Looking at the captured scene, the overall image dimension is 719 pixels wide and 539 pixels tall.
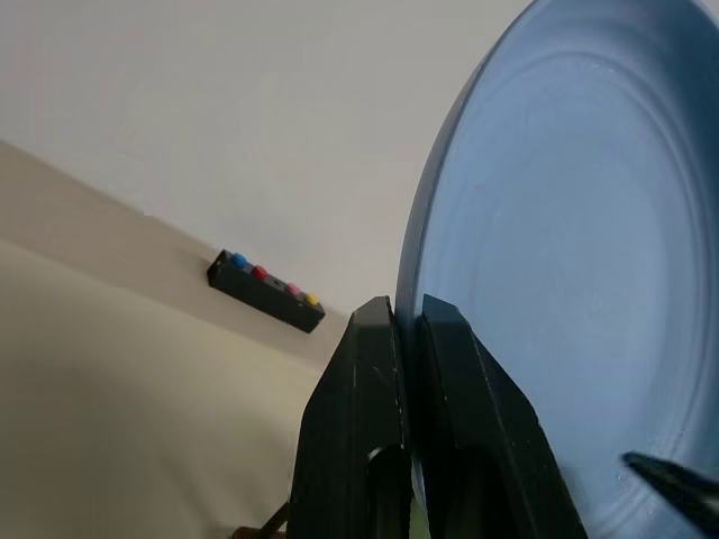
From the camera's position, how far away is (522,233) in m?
0.130

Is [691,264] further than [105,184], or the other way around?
[105,184]

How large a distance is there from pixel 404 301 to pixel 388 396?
0.023 meters

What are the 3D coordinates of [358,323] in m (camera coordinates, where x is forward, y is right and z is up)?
(0.080, -0.001, -0.009)

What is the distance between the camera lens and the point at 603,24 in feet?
0.441

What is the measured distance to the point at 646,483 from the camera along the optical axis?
16.4 centimetres

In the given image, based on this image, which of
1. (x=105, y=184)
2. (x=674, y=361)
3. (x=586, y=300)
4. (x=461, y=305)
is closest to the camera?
(x=461, y=305)

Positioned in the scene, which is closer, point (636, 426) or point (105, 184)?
point (636, 426)

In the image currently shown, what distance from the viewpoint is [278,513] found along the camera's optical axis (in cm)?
27.5

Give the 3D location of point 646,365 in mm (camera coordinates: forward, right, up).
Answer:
(178, 114, -36)

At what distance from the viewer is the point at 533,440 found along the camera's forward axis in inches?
2.47

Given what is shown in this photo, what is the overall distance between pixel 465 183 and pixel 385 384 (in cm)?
6.7

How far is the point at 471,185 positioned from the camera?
11.7 centimetres

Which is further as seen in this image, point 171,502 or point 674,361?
point 171,502

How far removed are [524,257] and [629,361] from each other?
79 mm

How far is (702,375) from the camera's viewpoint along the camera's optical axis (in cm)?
19.1

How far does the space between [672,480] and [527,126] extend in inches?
5.75

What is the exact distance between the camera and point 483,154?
119 millimetres

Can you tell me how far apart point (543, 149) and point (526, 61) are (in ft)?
0.085

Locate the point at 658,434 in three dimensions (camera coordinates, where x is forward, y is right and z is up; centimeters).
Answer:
(17.6, 11.8, -6.3)

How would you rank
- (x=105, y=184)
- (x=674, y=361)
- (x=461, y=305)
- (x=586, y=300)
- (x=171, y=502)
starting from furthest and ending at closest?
(x=105, y=184) → (x=171, y=502) → (x=674, y=361) → (x=586, y=300) → (x=461, y=305)

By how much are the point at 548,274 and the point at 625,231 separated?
0.048 m

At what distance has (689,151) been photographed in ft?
0.572
